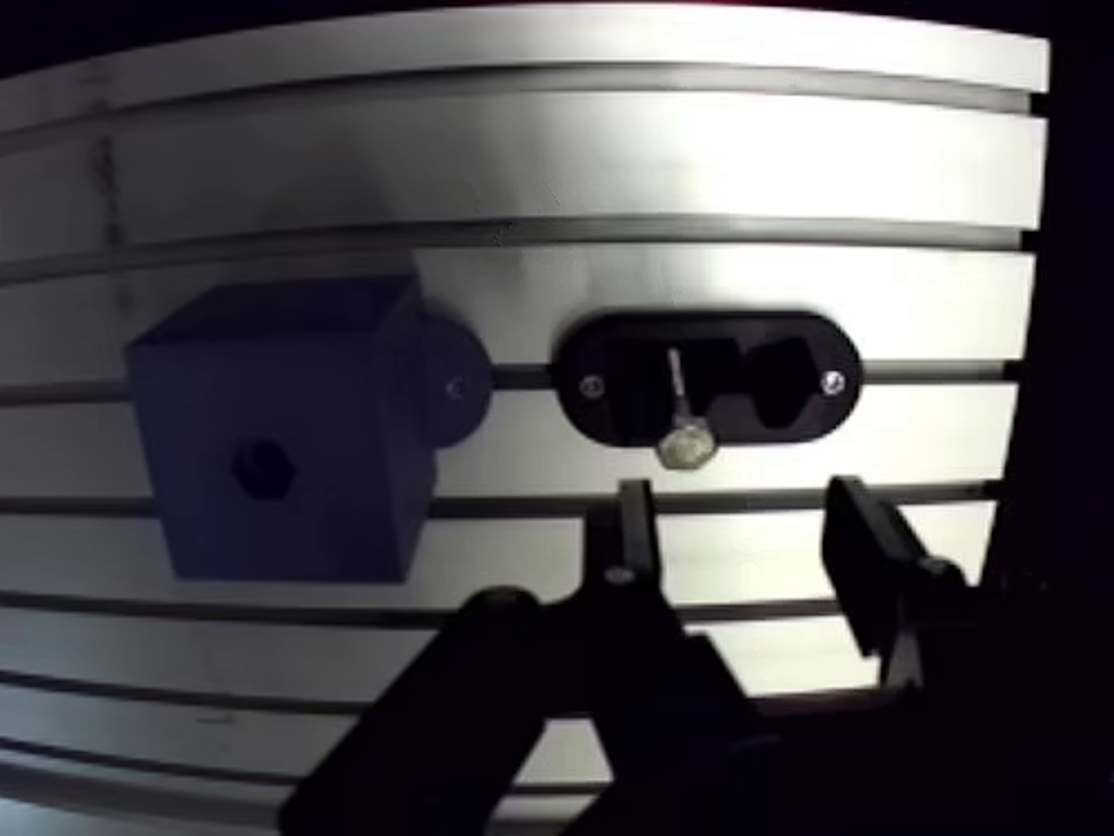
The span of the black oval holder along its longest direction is 10.3 cm.
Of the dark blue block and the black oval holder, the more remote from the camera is the black oval holder.
